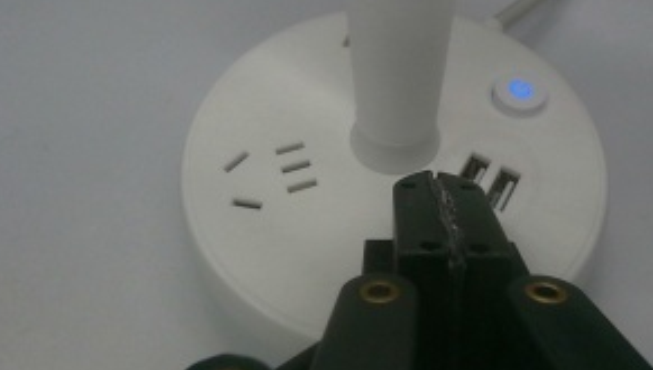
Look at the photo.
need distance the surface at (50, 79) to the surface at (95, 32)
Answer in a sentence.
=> The distance is about 28 mm.
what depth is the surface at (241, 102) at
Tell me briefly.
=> Depth: 144 mm.
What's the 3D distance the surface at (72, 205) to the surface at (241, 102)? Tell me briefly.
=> ~67 mm
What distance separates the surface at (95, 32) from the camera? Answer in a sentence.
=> That's 211 mm.
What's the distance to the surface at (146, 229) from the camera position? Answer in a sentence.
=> The camera is 157 mm from the surface at (146, 229).
